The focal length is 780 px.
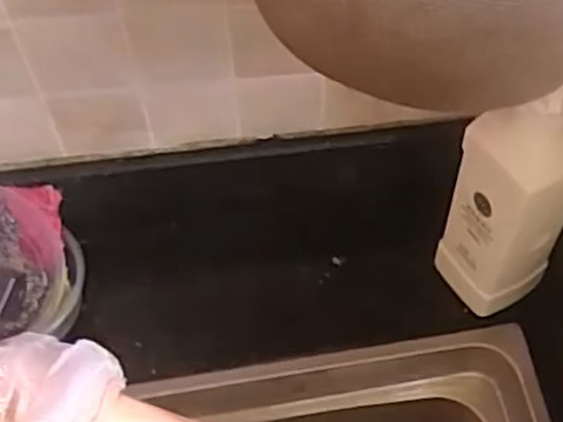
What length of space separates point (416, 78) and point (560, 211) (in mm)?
293

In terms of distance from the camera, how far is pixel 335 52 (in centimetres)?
36.5

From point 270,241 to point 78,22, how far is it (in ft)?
0.915

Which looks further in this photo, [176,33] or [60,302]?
[60,302]

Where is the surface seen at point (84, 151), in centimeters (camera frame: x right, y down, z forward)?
(-16.4, -4.9, 68.5)

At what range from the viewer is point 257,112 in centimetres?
67.2

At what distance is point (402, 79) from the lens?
0.365 m

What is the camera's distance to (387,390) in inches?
27.97

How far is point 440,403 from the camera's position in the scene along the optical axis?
0.712m

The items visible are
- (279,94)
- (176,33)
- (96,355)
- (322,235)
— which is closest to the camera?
(96,355)

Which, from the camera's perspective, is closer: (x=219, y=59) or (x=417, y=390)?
(x=219, y=59)

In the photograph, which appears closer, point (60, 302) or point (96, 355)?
point (96, 355)

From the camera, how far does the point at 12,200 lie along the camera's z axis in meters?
0.648

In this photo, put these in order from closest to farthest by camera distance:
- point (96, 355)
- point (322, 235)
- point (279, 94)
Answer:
point (96, 355)
point (279, 94)
point (322, 235)

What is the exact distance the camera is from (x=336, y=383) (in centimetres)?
70.4

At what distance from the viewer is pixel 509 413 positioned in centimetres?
70.5

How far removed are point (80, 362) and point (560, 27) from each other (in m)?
0.308

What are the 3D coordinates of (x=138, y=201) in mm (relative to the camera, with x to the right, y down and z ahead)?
(-126, -7, 720)

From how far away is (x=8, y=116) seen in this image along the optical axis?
2.137 feet

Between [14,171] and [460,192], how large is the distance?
376 millimetres

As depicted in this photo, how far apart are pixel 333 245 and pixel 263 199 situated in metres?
0.082

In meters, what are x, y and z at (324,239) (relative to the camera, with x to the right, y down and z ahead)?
(0.043, 0.028, 0.755)

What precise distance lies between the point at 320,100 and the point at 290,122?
3.9 centimetres
